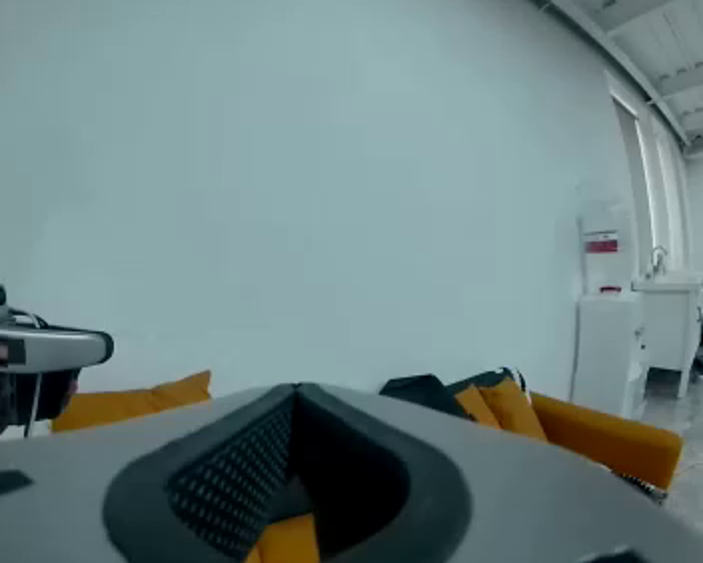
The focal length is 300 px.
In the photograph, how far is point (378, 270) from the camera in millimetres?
909

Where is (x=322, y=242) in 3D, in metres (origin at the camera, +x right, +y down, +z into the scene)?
(-0.079, -0.106, 0.827)

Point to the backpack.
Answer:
[434, 392]

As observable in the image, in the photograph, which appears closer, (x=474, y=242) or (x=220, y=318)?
(x=220, y=318)

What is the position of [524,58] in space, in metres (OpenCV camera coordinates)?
(0.966, -1.119, 1.254)

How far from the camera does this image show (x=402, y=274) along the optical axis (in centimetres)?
94.7

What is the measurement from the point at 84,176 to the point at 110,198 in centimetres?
9.2

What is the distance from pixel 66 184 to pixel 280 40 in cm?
74.5

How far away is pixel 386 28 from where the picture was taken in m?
0.886

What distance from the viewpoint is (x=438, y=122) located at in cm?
99.3

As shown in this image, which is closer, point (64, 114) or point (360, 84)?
point (64, 114)

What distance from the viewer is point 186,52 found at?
0.614 m

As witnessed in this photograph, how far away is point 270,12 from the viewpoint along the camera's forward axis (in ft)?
2.303

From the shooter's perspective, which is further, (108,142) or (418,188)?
(418,188)

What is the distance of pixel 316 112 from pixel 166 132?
43.3 cm

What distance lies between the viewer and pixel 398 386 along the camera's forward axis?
3.052 feet

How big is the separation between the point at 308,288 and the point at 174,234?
37.6 centimetres

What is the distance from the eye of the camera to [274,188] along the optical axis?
759 millimetres
